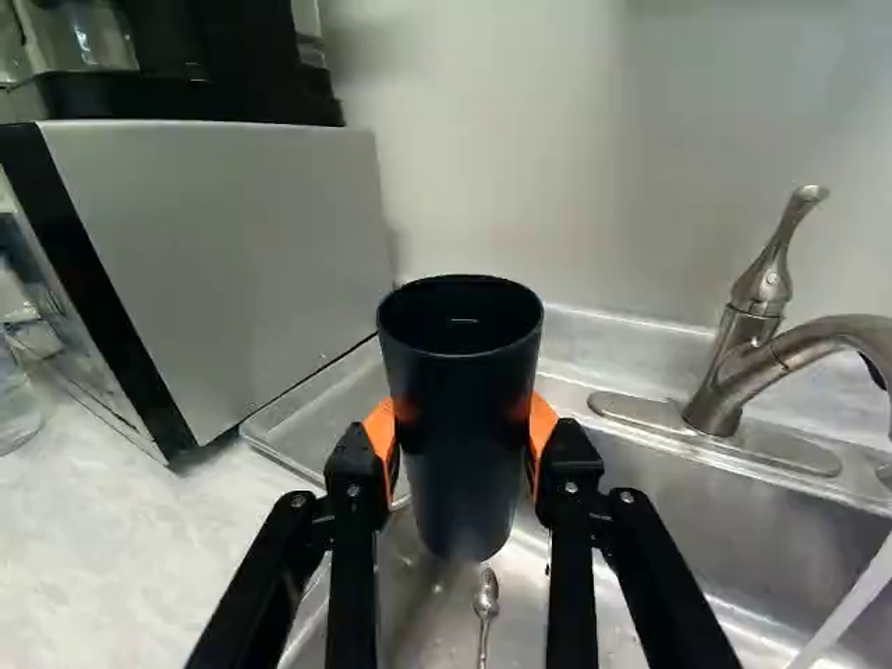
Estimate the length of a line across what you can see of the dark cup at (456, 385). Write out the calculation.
Actual size ≈ 13.5 cm
Endpoints: (447, 558), (462, 275)
Size in the image = sqrt((462 - 447)^2 + (558 - 275)^2) = 283 px
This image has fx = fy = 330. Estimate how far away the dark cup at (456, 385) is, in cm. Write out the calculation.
Depth = focal length * actual size / size in the image = 330 * 13.5 / 283 = 15.7 cm
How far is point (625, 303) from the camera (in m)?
0.48
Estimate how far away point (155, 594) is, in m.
0.25
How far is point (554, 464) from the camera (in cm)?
12.4
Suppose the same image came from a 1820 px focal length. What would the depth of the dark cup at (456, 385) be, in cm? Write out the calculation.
Depth = focal length * actual size / size in the image = 1820 * 13.5 / 283 = 86.8 cm
